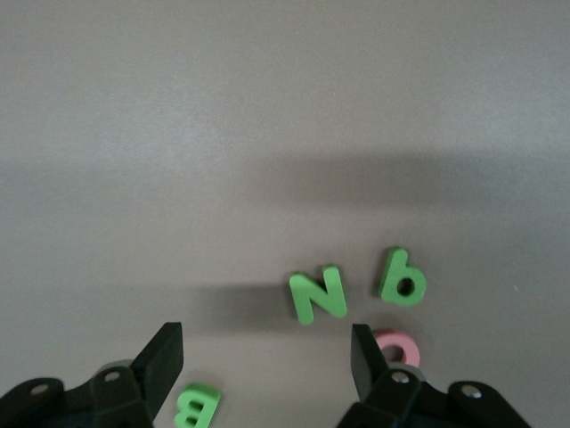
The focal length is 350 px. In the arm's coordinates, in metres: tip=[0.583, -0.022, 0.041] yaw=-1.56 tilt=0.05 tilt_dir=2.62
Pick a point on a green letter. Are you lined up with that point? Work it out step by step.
Green letter: pixel (305, 290)
Where the gripper would land: (273, 307)
Error right in the image ≈ 0.020 m
Error up in the image ≈ 0.013 m
Image right, in the arm's axes = (cos(yaw), sin(yaw)) = (cos(-1.56), sin(-1.56)) = (0.011, -1.000)
Image up, in the arm's axes = (-sin(yaw), cos(yaw)) = (1.000, 0.011)
Move = error right × image right + error up × image up = 0.020 × (0.011, -1.000) + 0.013 × (1.000, 0.011) = (0.013, -0.020) m
New position = tip + move = (0.583, -0.022) + (0.013, -0.020) = (0.596, -0.042) m
Distance to move = √(0.013² + (-0.020)²) = 0.024 m
Lined up (within 0.02 m)? 0.024 ≥ 0.02, so no
